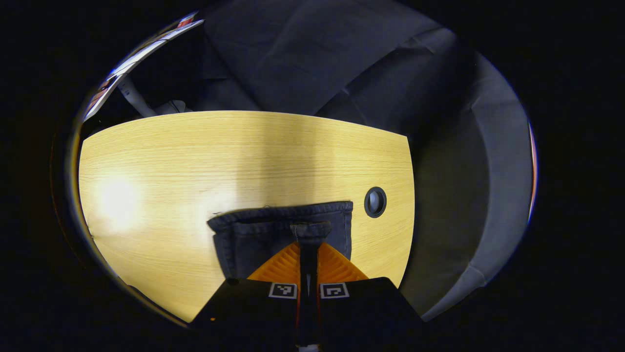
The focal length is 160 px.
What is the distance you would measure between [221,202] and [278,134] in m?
0.120

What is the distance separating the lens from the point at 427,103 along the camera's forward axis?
275 millimetres

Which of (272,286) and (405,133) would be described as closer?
(272,286)

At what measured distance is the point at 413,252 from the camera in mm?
306

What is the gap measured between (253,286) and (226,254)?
0.387 ft

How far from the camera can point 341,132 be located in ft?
0.783

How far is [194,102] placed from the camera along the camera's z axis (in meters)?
0.663

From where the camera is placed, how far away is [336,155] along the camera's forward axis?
230 mm

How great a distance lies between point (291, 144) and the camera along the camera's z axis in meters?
0.201

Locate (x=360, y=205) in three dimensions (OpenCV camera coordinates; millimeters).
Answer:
(82, 51, 243)

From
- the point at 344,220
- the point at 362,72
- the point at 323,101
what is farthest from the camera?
the point at 323,101

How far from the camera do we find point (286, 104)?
0.553 meters

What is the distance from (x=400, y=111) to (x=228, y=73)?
0.796 m

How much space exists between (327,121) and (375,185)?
147 mm

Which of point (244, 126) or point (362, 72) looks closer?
point (244, 126)

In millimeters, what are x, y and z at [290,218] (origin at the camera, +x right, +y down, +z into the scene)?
(-25, 56, 186)

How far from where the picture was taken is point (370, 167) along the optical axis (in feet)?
0.851

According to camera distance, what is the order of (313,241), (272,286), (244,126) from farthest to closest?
(244,126) > (313,241) > (272,286)

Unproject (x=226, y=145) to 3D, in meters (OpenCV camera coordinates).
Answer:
(-0.101, -0.044, 0.165)

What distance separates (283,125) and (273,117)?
0.019 meters

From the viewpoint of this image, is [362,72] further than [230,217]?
Yes

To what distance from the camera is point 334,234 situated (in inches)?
8.27

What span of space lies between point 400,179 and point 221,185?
329 millimetres
